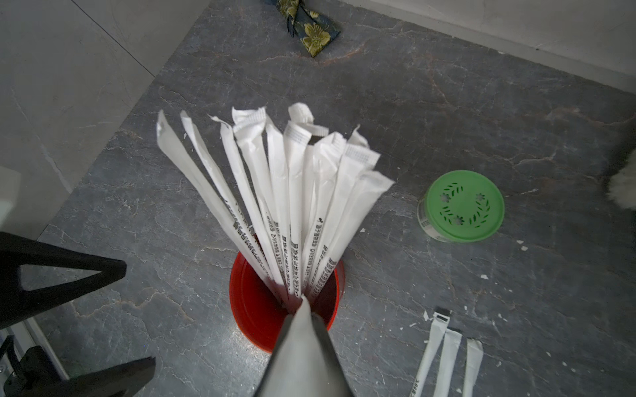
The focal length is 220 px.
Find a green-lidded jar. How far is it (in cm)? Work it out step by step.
Location: (460, 207)
Edge pixels: (460, 170), (460, 242)
Apparent size = 242 - 170 = 72 px
Real size ~ 6.7 cm
Depth = focal length * real size / apparent size = 220 * 6.7 / 72 = 20.5 cm
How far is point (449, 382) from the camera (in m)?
0.23
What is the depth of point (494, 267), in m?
0.24
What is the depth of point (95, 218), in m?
0.39
